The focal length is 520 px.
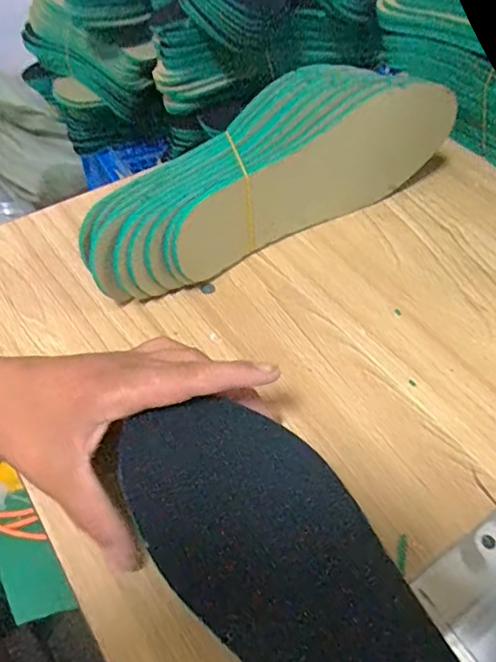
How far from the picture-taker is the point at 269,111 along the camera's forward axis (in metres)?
0.364

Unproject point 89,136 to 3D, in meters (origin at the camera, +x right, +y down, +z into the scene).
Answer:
(-0.259, -0.318, 0.850)

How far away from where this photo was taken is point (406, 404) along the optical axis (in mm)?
319

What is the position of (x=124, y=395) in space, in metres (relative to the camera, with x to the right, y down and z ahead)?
(-0.059, 0.031, 0.249)

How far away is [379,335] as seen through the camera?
0.354 meters

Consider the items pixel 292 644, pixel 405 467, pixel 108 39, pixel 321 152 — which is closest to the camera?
pixel 292 644

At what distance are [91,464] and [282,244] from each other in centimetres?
22.4

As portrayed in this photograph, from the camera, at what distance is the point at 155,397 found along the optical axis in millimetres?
250

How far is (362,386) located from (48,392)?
0.184 meters

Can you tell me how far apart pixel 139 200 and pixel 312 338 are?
0.145 meters

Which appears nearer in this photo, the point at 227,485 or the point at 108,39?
the point at 227,485

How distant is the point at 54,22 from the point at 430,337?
2.172ft

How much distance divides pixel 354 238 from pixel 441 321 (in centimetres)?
9.6

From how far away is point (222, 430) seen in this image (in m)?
0.262

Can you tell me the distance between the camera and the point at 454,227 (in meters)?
0.424

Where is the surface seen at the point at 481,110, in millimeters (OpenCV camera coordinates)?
(196, -185, 437)

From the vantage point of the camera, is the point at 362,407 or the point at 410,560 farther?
the point at 362,407

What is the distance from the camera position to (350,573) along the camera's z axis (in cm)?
25.6

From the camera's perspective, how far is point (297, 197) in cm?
38.9

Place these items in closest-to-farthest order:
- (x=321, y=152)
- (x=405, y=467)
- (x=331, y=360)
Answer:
(x=405, y=467)
(x=331, y=360)
(x=321, y=152)

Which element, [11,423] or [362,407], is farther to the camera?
[362,407]

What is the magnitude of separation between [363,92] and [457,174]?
0.463 feet

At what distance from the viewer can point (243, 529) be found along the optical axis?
258 millimetres
